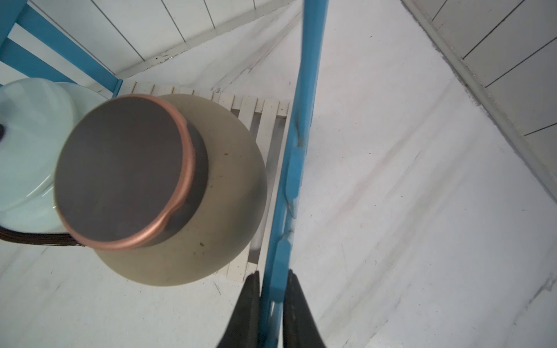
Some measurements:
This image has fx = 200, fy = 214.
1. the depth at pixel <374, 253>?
The camera is 21.9cm from pixel <374, 253>.
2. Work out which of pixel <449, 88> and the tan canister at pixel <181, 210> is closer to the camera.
It looks like the tan canister at pixel <181, 210> is nearer.
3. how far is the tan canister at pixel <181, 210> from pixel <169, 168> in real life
Approximately 1.9cm.
